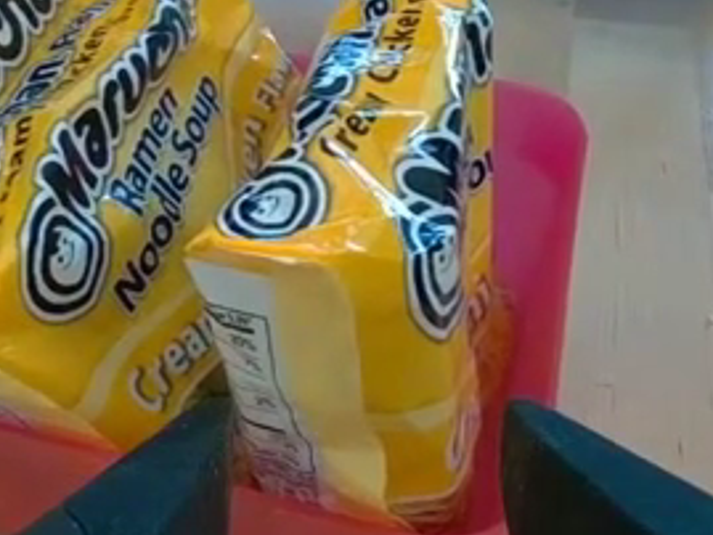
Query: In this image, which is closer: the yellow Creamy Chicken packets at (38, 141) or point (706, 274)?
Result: yellow Creamy Chicken packets at (38, 141)
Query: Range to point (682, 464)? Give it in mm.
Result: 223
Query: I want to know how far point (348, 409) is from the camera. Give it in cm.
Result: 12.5
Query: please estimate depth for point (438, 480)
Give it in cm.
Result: 13.8
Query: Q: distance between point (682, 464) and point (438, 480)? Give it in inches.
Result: 4.3
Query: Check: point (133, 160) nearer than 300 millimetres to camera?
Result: yes
